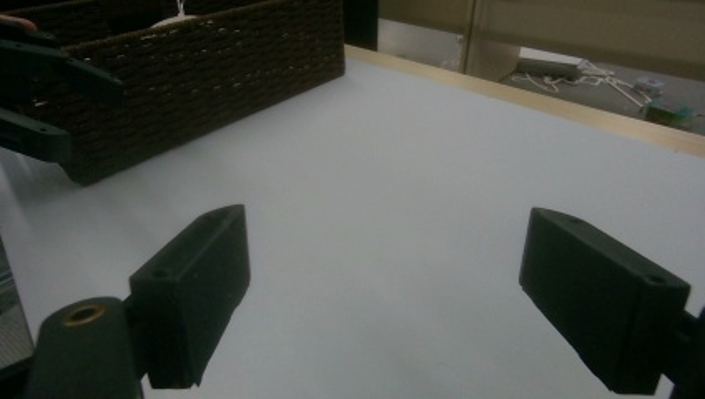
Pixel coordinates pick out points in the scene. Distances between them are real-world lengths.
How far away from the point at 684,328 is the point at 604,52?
169.9 cm

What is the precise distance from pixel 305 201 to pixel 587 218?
0.756 ft

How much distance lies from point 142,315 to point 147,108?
357mm

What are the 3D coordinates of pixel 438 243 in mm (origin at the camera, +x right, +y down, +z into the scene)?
(65, 33, 273)

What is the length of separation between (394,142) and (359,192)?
0.092m

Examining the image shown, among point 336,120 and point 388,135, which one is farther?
point 336,120

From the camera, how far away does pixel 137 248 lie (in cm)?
28.5

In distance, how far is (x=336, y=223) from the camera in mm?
295

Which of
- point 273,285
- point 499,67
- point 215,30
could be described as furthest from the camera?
point 499,67

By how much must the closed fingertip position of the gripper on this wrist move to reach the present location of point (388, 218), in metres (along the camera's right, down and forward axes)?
(0.021, 0.009, 0.184)

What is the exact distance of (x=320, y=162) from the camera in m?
0.364

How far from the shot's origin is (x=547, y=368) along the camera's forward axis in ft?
0.648

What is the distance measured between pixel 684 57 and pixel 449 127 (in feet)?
4.495

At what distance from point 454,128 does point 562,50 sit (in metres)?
1.423

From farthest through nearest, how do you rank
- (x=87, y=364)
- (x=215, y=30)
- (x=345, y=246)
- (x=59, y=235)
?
(x=215, y=30)
(x=59, y=235)
(x=345, y=246)
(x=87, y=364)

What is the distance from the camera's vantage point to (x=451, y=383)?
0.195 metres

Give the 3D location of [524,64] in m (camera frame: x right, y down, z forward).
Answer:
(1.023, -0.803, 2.130)

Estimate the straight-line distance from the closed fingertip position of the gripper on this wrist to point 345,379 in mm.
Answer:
127

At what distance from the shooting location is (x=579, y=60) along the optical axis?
2030mm

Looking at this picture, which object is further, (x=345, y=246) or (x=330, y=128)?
(x=330, y=128)

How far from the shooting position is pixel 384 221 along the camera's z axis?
0.964 ft

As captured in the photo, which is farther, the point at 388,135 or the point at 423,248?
the point at 388,135

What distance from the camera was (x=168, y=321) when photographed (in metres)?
0.065

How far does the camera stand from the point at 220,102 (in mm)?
411

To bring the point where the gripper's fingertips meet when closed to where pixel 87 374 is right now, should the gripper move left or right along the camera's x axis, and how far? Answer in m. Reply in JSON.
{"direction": "left", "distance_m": 0.044}

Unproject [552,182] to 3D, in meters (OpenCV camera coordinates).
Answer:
(0.179, -0.016, 0.321)

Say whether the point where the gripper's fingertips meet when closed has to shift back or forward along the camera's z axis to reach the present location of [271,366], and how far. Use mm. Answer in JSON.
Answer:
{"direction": "forward", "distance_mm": 94}
